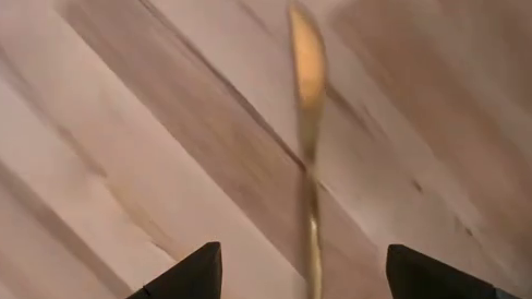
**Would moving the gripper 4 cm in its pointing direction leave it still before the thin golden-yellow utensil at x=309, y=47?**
Yes.

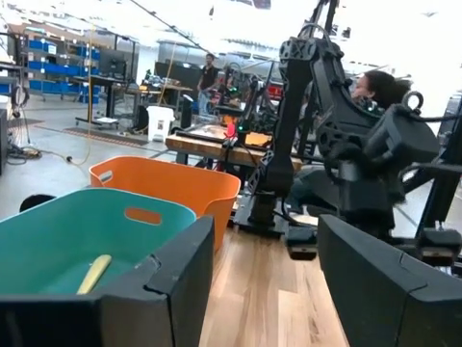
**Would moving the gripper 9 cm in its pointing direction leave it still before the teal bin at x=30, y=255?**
Yes.

